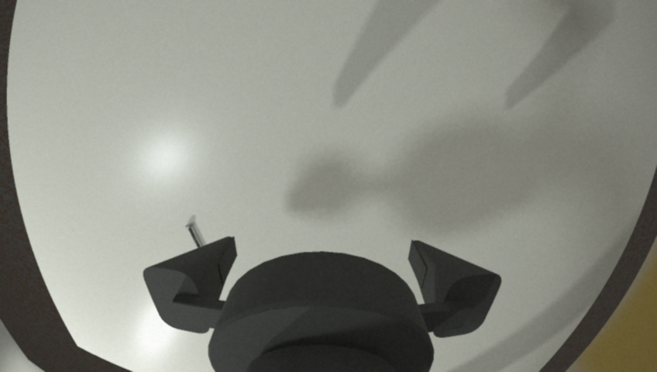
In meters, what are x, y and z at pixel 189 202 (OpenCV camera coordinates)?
(-0.104, 0.012, 0.190)

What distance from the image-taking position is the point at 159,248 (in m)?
0.203

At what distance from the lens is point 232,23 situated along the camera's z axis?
0.149 meters

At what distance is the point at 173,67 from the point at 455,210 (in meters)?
0.233

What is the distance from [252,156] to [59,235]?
251mm

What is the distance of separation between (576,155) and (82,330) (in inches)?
25.55

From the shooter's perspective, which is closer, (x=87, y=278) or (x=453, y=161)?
(x=453, y=161)

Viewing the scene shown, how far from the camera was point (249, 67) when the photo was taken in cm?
16.0

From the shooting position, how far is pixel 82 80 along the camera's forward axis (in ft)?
0.487

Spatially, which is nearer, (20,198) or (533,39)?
(533,39)

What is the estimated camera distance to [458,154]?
0.616 feet

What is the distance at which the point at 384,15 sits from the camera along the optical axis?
0.152 m

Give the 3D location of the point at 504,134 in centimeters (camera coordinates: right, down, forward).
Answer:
(13.7, -4.0, 18.4)

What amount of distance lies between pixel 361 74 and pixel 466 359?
1.203ft

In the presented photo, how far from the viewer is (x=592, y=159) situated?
0.196 meters

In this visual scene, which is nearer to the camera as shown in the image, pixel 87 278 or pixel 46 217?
pixel 46 217

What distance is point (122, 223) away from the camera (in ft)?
0.635

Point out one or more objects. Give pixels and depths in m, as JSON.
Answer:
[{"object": "bolt", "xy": [193, 235], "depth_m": 0.196}]
